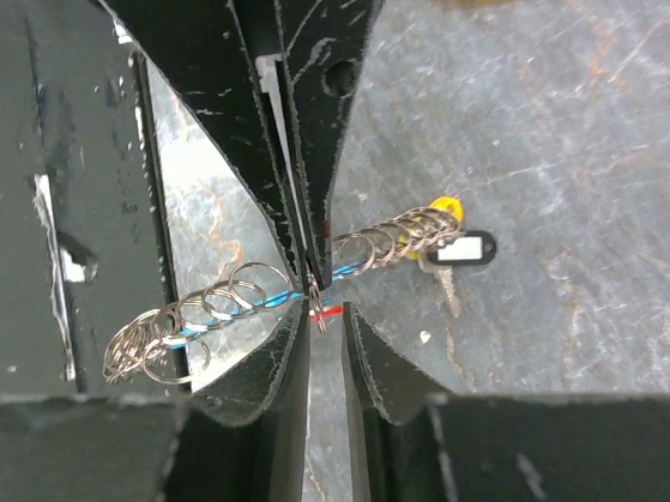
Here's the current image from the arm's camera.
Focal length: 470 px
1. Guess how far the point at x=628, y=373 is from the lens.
Roughly 30.8 cm
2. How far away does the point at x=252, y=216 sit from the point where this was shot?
Roughly 29.6 cm
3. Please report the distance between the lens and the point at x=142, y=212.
Roughly 29.1 cm
